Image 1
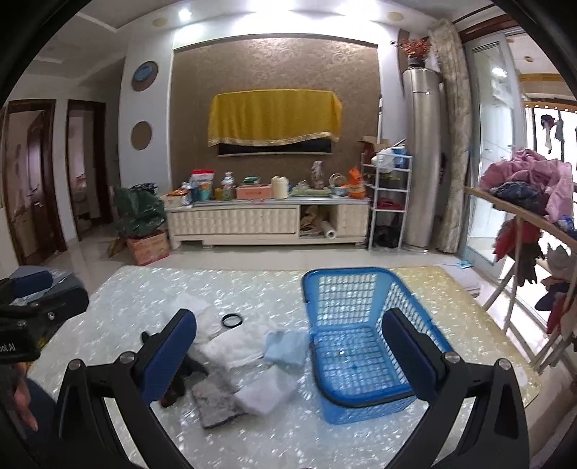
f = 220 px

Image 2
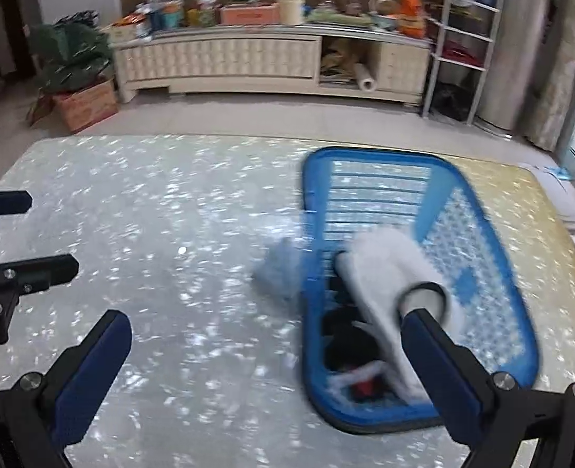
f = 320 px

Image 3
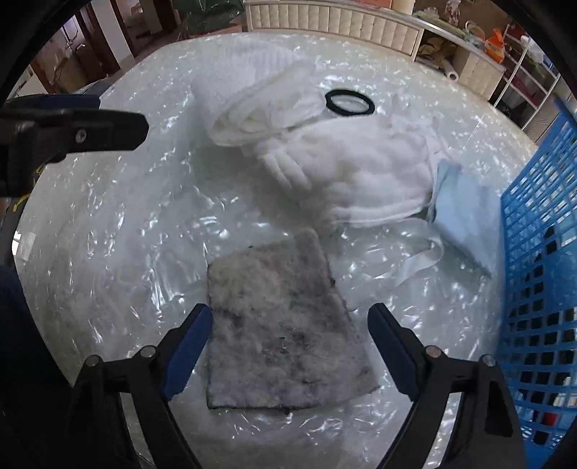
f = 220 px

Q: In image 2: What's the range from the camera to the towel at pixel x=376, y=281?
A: 0.25 metres
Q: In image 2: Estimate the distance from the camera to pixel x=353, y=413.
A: 0.16 metres
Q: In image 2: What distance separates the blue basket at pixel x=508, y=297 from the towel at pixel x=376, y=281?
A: 0.12 metres
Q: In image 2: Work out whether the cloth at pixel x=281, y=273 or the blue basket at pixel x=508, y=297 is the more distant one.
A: the cloth
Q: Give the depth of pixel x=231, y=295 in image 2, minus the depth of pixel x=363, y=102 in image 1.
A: -1.32 metres
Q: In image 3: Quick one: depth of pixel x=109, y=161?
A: 0.15 metres
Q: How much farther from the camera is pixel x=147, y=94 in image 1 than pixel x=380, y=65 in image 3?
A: 1.34 metres
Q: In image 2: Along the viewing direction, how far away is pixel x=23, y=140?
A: 1.45 metres
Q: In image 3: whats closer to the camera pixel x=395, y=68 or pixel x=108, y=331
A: pixel x=108, y=331
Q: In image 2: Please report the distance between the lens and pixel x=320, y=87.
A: 1.59 metres
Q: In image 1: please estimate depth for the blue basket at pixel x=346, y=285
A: 0.41 metres
